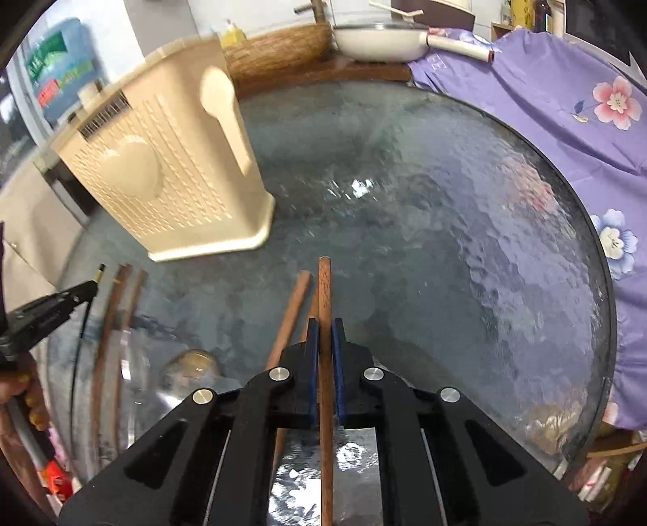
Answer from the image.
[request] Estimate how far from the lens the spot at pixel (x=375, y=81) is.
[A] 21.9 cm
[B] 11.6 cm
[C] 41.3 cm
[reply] C
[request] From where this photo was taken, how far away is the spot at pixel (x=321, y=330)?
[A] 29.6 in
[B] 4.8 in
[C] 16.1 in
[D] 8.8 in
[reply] B
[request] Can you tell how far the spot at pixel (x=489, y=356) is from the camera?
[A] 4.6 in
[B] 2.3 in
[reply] A
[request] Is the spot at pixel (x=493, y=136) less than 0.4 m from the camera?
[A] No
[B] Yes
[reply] B
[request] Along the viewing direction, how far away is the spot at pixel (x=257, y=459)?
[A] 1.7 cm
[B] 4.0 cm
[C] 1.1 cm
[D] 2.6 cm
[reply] B
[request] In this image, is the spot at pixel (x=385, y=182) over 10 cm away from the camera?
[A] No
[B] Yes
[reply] B
